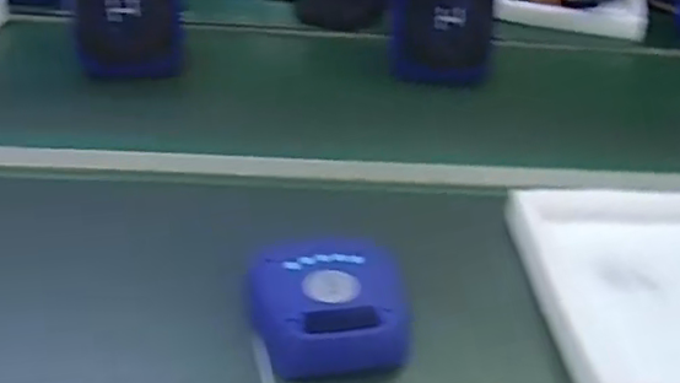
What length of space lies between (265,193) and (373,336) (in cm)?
26.1

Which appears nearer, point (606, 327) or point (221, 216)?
point (606, 327)

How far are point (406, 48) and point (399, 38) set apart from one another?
21 millimetres

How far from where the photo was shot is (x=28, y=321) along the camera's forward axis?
802mm

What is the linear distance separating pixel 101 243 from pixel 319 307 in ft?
0.892

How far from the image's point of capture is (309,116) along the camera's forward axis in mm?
1560

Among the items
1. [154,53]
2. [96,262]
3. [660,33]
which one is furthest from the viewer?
[660,33]

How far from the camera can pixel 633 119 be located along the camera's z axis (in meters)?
1.517

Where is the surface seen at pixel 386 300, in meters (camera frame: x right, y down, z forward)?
(0.047, 0.110, 0.779)

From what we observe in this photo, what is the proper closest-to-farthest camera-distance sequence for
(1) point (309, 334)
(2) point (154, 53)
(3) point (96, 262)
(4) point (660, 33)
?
(1) point (309, 334) < (3) point (96, 262) < (2) point (154, 53) < (4) point (660, 33)

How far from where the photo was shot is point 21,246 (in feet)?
2.700

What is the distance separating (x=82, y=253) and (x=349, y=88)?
31.75 inches

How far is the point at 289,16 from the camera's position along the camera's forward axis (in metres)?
1.537

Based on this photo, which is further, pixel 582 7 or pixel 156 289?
pixel 582 7

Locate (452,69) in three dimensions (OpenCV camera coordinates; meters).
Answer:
(0.195, -0.212, 1.324)

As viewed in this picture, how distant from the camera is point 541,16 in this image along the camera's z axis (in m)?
1.463

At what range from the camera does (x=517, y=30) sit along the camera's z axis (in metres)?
1.448

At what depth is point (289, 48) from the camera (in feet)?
4.948

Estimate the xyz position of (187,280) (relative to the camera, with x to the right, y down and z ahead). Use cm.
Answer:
(-17.2, 10.1, 88.1)

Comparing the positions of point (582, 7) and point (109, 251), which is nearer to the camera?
point (109, 251)

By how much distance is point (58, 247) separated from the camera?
2.752ft

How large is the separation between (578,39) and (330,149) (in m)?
0.541

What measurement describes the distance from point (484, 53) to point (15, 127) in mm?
841
